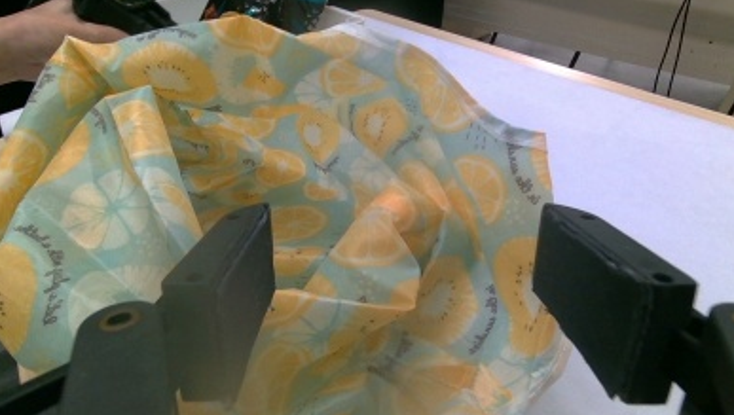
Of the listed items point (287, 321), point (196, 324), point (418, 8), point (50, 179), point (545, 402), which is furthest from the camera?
point (418, 8)

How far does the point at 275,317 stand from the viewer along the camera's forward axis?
10.1 centimetres

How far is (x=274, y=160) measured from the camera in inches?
8.15

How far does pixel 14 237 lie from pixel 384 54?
15.9cm

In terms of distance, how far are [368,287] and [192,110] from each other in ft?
0.41

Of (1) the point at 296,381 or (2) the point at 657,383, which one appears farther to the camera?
(1) the point at 296,381

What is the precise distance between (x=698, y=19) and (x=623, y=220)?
1.26m

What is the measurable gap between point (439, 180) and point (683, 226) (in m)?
0.22

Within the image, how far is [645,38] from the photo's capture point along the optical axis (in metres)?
1.25

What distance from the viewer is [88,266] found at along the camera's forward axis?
0.14 meters

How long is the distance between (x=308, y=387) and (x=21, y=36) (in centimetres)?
42.3

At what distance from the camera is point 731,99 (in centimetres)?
121.3

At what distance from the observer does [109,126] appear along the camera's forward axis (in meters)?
0.16

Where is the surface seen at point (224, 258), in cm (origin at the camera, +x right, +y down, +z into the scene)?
(-2.5, 0.9, 7.4)

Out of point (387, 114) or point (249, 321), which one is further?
point (387, 114)

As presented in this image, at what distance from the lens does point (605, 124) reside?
1.230 feet

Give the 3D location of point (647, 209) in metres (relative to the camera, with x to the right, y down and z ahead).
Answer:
(0.203, 0.001, 0.296)

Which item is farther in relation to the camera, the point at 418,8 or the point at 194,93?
the point at 418,8

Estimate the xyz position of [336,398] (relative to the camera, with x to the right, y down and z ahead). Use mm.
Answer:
(-10, 66, 142)

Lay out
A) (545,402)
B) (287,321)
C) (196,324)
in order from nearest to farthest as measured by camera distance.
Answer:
(196,324) → (287,321) → (545,402)

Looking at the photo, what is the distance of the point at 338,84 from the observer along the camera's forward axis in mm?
200

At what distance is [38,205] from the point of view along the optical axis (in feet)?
0.48
